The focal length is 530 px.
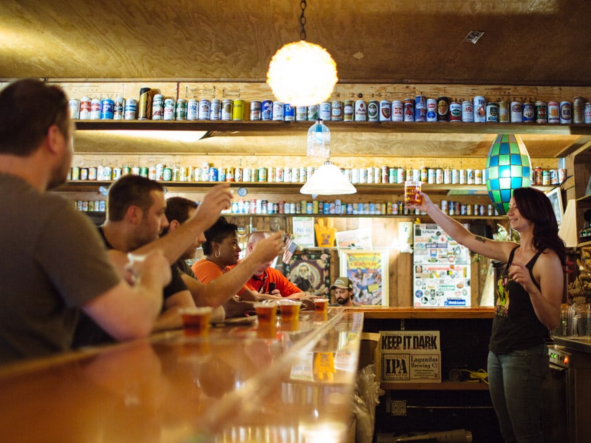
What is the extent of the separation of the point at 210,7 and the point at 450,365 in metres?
3.32

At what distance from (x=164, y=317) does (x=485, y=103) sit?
3.82 meters

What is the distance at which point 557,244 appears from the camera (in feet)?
9.13

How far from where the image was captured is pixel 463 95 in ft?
16.1

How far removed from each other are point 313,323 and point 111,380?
5.26 ft

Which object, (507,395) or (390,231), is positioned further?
(390,231)

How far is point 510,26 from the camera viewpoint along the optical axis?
3.98 metres

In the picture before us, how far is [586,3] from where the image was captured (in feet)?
11.9

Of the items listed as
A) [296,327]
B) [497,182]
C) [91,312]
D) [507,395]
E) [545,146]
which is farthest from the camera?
[545,146]

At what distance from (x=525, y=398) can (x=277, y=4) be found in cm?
291

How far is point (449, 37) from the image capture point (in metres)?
4.18

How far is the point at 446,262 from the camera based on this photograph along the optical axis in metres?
7.68

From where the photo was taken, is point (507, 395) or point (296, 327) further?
point (507, 395)

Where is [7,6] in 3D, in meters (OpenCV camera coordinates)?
(-2.09, -1.56, 3.86)

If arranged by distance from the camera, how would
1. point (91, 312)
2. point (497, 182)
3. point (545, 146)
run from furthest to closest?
point (545, 146), point (497, 182), point (91, 312)

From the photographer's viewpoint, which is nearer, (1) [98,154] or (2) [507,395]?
(2) [507,395]

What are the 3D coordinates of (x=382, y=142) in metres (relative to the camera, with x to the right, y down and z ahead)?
(1.09, -0.98, 6.64)

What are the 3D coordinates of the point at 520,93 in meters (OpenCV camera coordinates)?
(2.07, -1.17, 4.91)

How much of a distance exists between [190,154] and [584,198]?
494cm

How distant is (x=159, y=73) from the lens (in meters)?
4.93

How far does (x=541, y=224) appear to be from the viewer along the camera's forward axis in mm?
2832

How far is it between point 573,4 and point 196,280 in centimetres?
314

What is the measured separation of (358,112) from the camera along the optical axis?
4695 mm
